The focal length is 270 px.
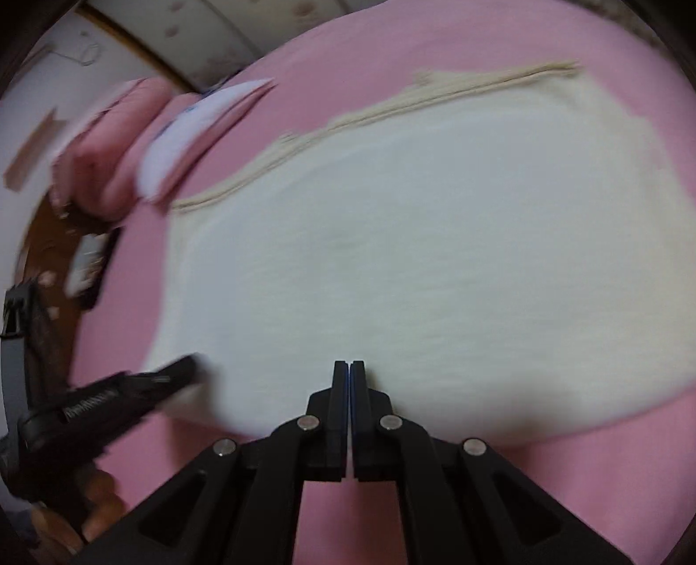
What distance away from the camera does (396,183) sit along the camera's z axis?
19.9 centimetres

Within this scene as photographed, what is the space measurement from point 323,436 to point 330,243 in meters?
0.152

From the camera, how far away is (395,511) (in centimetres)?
11.6

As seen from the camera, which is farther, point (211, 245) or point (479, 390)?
point (211, 245)

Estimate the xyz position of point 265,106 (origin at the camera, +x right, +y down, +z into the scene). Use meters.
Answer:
(-0.174, -0.377, 0.467)

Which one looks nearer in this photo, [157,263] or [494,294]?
[494,294]

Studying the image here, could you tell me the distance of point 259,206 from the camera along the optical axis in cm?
27.8

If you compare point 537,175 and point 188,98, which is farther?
point 188,98

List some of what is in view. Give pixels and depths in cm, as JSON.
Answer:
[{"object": "pale pillow", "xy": [195, 135], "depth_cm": 47.1}]

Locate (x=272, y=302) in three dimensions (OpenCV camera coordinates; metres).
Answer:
(-0.062, 0.016, 0.215)

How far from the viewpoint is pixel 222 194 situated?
0.341 meters

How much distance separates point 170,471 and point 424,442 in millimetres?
325

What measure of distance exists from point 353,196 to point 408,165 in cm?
5.2

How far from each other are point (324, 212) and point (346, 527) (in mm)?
243

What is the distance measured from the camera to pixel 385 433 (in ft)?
0.245

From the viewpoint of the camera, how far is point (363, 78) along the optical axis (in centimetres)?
32.4

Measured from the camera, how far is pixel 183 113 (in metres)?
0.510

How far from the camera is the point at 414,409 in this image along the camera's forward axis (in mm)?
132
